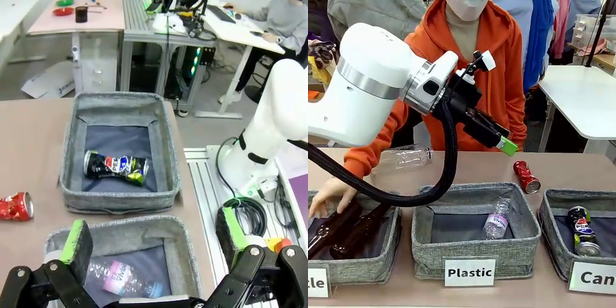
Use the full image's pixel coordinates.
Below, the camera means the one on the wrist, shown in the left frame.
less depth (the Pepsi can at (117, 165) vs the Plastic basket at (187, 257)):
the Plastic basket
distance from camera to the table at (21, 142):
51.7cm
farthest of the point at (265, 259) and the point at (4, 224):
the point at (4, 224)
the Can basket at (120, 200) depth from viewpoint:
39.7cm
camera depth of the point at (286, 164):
72.0cm
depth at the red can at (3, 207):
37.7cm
